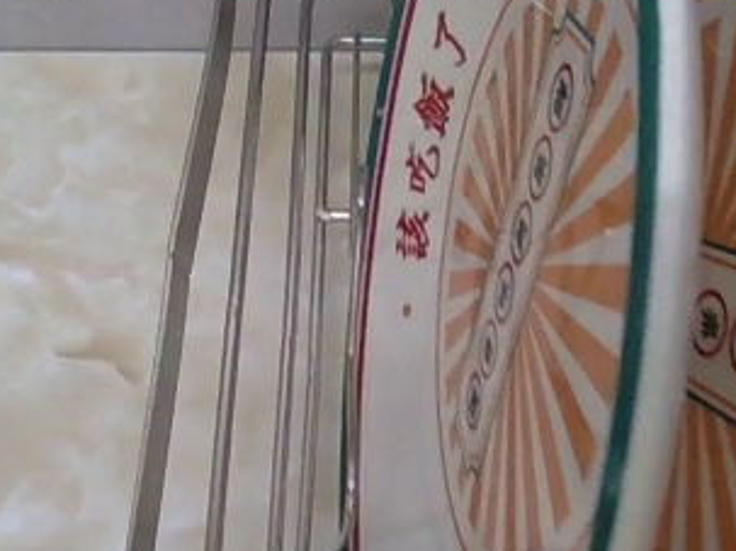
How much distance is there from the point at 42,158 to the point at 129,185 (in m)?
0.03

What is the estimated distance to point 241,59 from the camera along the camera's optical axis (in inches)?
13.27

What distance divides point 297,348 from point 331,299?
0.02 meters

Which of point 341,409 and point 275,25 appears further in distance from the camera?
point 275,25

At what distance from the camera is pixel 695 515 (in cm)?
16.9

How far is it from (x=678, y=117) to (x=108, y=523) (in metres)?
0.24

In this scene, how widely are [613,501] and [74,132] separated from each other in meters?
0.28

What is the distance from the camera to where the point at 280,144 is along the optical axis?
325 millimetres

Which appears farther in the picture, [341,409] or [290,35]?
[290,35]

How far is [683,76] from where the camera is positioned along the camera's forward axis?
0.284 feet

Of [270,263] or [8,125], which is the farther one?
[8,125]

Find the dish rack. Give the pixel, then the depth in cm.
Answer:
(236, 195), 31.6 cm

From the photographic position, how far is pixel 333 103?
33.0 centimetres

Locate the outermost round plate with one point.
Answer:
(513,331)

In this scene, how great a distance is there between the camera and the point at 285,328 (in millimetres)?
301

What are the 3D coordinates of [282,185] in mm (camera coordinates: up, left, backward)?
(30, 28, -320)

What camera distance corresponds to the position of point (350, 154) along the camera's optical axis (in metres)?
0.32

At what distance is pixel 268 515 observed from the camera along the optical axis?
280mm

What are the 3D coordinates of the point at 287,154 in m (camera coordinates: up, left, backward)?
(0.041, 0.027, -0.324)
